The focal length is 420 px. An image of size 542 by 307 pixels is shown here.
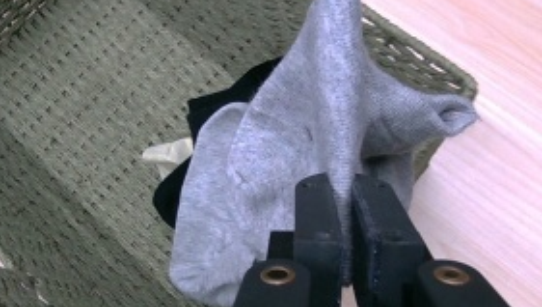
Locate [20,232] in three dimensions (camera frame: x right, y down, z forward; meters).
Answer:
(-0.189, 0.061, 0.328)

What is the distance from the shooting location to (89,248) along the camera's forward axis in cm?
34.5

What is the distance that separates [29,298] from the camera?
256mm

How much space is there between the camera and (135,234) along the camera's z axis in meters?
0.342

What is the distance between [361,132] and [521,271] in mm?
251

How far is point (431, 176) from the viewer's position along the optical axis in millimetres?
323

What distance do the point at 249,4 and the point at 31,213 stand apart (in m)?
0.251

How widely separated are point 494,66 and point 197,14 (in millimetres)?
267

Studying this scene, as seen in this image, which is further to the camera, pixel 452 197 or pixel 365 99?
pixel 452 197

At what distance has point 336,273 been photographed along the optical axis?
7.6 cm

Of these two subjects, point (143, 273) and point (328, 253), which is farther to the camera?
point (143, 273)

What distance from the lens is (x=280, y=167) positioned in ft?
0.579

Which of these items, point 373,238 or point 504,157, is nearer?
point 373,238

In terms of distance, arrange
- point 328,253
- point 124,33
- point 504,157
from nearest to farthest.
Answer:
point 328,253, point 504,157, point 124,33

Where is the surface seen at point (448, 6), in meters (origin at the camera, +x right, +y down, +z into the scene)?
(0.157, -0.129, 0.367)

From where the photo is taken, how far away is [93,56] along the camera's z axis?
1.336 ft

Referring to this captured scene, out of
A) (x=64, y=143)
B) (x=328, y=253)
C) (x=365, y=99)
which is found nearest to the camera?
(x=328, y=253)

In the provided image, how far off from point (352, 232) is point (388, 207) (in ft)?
0.049

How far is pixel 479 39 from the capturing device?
0.352 metres

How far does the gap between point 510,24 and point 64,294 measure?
41.0 centimetres

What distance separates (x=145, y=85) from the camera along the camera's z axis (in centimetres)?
38.8

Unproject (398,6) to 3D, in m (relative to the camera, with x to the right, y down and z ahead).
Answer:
(0.114, -0.130, 0.375)

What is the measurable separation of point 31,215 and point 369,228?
36.0cm
